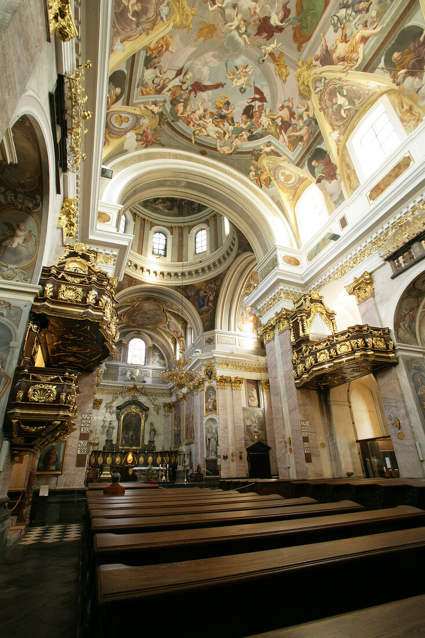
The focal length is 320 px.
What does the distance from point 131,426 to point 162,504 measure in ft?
61.0

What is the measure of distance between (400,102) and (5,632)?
11628 mm

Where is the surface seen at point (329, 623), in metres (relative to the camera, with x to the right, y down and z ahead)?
(0.36, 0.95, 1.01)

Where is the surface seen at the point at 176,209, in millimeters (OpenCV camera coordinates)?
(-2254, -6888, 20219)

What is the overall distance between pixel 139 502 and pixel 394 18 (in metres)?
11.3

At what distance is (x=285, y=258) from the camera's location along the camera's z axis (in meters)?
11.9

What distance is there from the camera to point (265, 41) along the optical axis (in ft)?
31.4

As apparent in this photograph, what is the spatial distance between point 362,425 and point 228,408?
20.3ft

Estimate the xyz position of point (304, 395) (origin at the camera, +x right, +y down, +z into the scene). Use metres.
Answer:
(2.84, 2.36, 9.99)

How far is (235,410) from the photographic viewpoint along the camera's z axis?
1560 centimetres

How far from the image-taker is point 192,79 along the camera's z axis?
10.2 m

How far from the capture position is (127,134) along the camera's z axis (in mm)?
10656

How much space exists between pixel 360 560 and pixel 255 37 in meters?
12.4

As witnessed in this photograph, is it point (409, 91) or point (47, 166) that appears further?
point (409, 91)

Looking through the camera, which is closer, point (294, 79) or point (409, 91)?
point (409, 91)

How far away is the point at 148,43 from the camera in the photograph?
8391mm

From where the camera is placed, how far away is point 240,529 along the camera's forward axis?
2004 millimetres

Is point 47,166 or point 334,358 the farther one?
point 334,358

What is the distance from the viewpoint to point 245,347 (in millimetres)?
17609

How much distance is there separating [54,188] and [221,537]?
556 cm

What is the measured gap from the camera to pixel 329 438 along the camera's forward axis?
9.92 metres

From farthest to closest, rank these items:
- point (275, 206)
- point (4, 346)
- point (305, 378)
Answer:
point (275, 206) > point (305, 378) > point (4, 346)

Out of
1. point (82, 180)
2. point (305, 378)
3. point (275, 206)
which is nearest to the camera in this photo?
point (82, 180)
